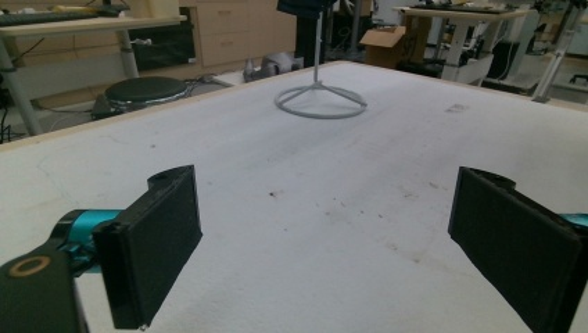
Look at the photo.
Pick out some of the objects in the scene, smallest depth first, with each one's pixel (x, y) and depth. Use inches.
- wooden desk: [308, 225]; 8.6 in
- gray metal stand: [287, 95]; 18.9 in
- black keyboard: [27, 18]; 43.4 in
- black round stool: [135, 93]; 44.5 in
- wooden desk: [25, 85]; 53.6 in
- wooden desk: [476, 71]; 85.2 in
- cardboard box: [384, 49]; 85.3 in
- cardboard box: [418, 28]; 88.7 in
- wooden drawer cabinet: [228, 47]; 115.5 in
- wooden drawer cabinet: [271, 31]; 127.1 in

